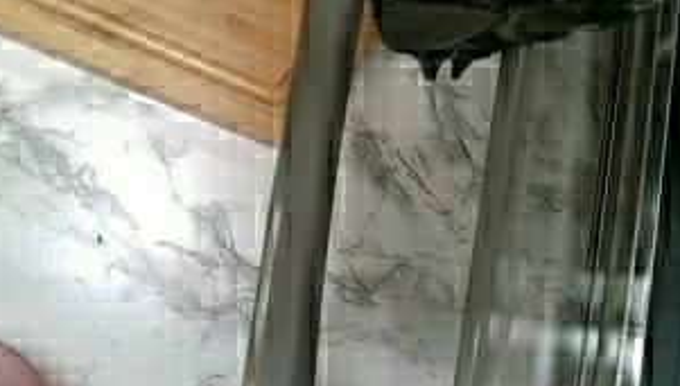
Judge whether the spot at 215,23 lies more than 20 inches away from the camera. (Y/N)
N
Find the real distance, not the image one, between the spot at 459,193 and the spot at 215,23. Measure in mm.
Looks like 143 millimeters.
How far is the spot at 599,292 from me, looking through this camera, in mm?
About 317 millimeters from the camera.
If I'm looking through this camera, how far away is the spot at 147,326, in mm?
318 millimeters.
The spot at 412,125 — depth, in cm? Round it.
Around 35 centimeters.
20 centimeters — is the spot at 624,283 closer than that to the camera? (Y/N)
N
